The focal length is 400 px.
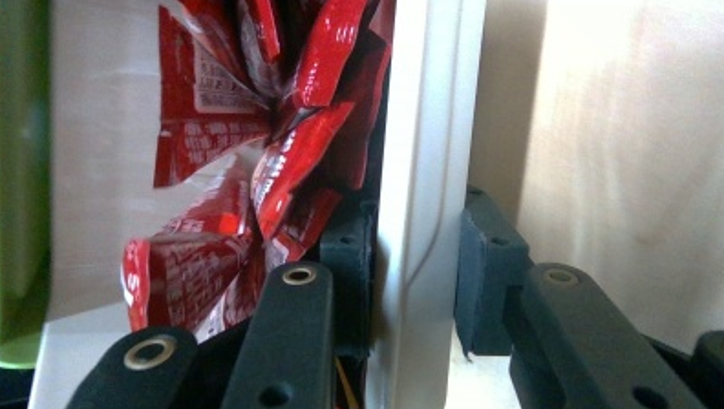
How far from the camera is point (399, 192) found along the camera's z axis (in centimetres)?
8.0

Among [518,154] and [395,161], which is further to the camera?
[518,154]

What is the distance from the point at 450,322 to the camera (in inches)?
3.30

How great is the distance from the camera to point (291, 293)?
6.9 centimetres

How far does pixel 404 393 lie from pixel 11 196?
0.132 metres

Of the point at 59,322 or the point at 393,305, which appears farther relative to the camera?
the point at 59,322

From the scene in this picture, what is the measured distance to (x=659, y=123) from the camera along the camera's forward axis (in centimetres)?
9.0

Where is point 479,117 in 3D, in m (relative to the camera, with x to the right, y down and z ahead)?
(0.040, -0.030, 0.134)

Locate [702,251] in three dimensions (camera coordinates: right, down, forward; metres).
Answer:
(0.074, 0.010, 0.084)

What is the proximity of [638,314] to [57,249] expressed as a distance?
0.176m

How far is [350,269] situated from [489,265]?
0.087ft

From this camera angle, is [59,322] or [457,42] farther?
[59,322]

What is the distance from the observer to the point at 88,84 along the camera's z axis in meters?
0.136

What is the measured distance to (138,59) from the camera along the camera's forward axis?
0.142 m

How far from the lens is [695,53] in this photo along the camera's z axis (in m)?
0.084

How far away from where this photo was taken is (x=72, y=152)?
136 mm

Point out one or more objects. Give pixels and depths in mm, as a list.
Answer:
- white rectangular plastic box (430, 167): 80 mm
